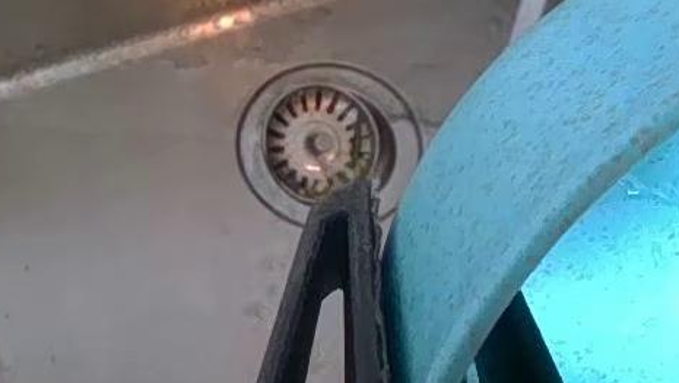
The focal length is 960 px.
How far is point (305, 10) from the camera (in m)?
0.631
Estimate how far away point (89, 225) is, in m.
0.570
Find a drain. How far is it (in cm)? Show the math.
Position in the image: (330, 126)
Edges: (239, 150), (419, 131)
Apparent span = √((419 - 239)² + (150 - 131)²) = 181 px
Physical span ≈ 11.5 cm
Depth = focal length · physical span / apparent span = 960 · 11.5 / 181 = 61.0 cm
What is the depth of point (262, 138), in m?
0.598
